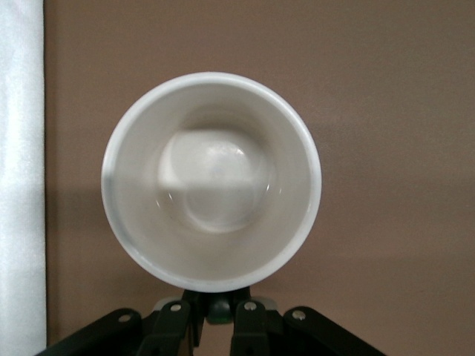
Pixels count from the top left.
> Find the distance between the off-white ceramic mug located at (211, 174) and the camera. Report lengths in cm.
roughly 21 centimetres
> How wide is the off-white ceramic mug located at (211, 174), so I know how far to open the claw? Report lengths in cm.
roughly 10 centimetres
